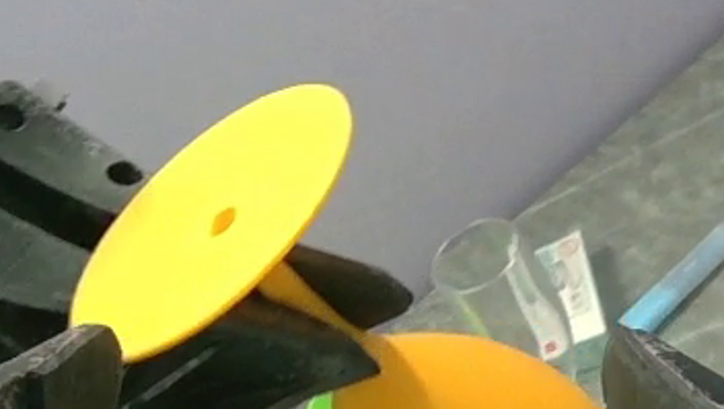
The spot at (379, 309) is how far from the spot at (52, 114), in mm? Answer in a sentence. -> The Euclidean distance from the spot at (52, 114) to the spot at (379, 309) measures 102mm.
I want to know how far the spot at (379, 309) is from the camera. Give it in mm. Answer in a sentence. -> The estimated depth of the spot at (379, 309) from the camera is 202mm.
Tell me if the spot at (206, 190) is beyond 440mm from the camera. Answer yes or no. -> No.
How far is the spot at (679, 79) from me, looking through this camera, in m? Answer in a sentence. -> The distance from the camera to the spot at (679, 79) is 0.839m.
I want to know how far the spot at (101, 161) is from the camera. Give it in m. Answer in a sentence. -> The distance from the camera to the spot at (101, 161) is 0.233m.
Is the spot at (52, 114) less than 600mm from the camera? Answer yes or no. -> Yes.
